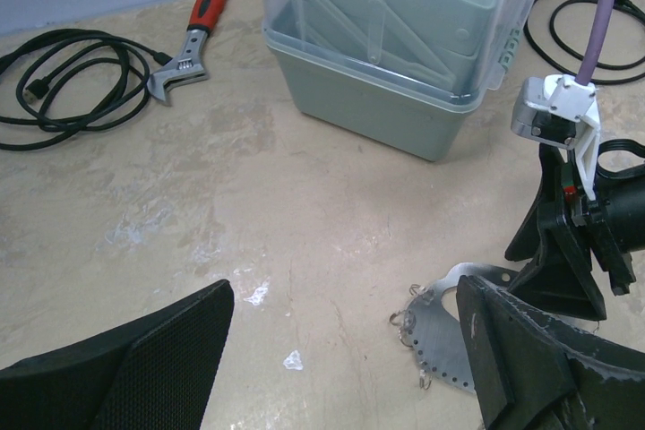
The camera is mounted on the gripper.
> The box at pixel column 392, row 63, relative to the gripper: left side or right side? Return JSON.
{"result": "right"}
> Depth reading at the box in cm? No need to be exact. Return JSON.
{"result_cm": 32}
